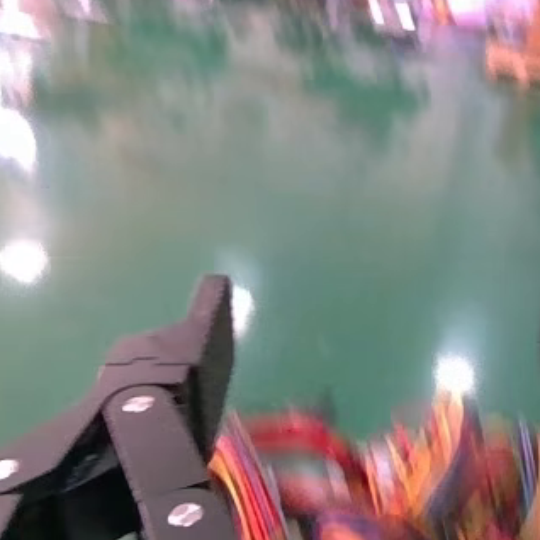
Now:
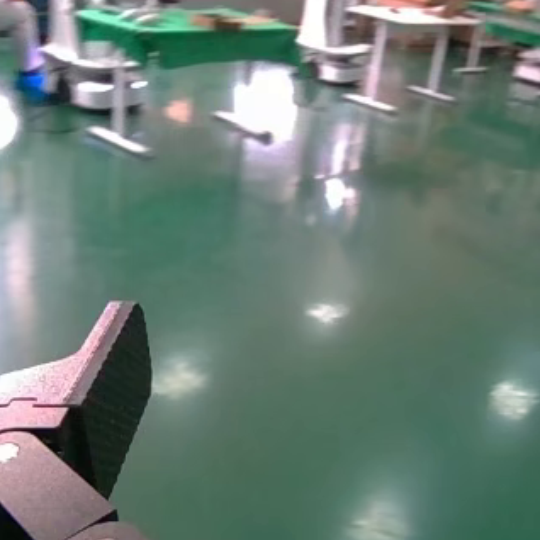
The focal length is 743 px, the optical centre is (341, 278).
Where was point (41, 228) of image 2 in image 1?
out of view
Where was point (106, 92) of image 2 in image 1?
out of view
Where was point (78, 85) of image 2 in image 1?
out of view
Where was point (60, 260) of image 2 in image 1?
out of view
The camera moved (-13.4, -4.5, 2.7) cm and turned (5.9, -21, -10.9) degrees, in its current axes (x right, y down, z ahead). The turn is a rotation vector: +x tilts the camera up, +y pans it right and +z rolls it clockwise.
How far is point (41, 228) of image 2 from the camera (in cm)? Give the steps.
In image 1: out of view, so can't triangulate
Depth by eye ≈ 286.4 cm
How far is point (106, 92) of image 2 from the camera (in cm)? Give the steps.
In image 1: out of view, so can't triangulate
Depth by eye ≈ 418.3 cm
